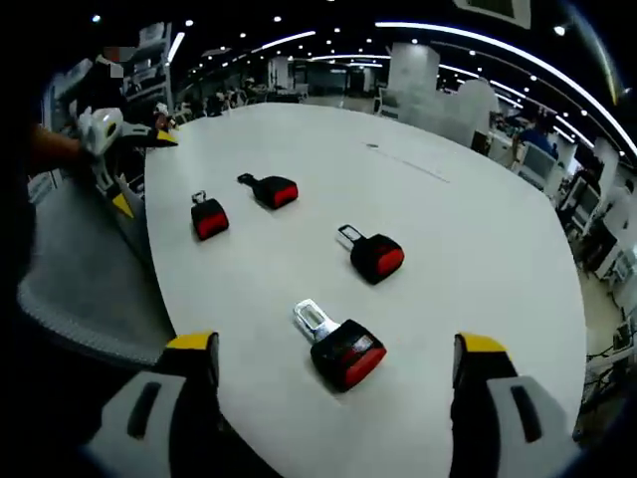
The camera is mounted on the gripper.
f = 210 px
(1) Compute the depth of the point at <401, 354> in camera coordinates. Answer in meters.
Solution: Estimated at 0.151 m.
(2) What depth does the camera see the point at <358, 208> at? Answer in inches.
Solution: Maybe 11.8 in.
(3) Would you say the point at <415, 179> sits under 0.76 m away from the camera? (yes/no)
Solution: Yes.
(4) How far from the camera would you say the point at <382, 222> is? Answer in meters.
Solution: 0.278 m, roughly.
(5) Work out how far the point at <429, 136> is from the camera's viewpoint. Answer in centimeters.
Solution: It's 73.0 cm away.
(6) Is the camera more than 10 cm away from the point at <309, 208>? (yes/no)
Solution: Yes.
